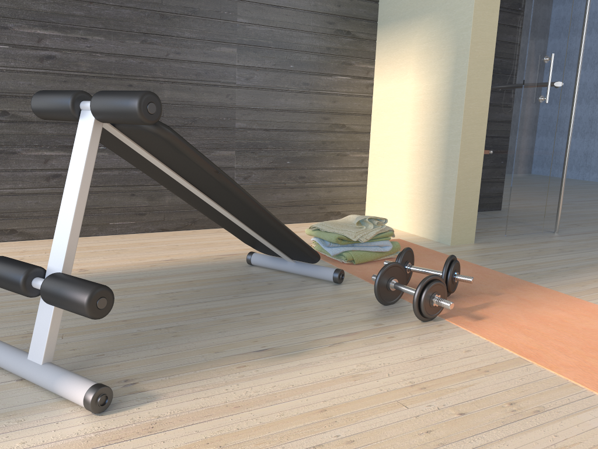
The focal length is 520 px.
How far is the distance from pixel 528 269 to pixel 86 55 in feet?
8.46

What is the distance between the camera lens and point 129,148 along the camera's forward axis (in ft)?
5.08

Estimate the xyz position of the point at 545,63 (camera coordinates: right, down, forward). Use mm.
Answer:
(1539, -1004, 3231)

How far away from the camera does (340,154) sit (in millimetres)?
3652

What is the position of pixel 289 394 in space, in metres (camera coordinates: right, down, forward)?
(-0.02, 0.44, 1.34)

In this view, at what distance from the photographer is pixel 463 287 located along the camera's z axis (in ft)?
7.49

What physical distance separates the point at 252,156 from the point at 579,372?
231 cm

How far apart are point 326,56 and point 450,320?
2.17m

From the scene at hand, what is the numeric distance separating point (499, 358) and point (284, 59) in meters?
2.37

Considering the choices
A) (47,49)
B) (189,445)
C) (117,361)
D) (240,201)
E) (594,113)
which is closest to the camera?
(189,445)

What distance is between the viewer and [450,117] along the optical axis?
9.98 feet

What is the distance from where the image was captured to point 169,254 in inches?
104

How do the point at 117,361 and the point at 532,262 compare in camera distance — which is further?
the point at 532,262

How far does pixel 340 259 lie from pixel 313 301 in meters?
0.62

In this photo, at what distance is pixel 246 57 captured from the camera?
320 centimetres

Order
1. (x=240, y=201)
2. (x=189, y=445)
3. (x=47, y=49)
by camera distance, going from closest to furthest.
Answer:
(x=189, y=445) < (x=240, y=201) < (x=47, y=49)

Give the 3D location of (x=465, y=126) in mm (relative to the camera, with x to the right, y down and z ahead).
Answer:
(955, -562, 2976)

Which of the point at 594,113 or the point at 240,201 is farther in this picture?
the point at 594,113

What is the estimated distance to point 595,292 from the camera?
2.31 meters

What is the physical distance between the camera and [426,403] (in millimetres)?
1321

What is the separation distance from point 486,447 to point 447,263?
0.99 metres

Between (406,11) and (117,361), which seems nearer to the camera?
(117,361)

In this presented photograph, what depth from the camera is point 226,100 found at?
3187 millimetres
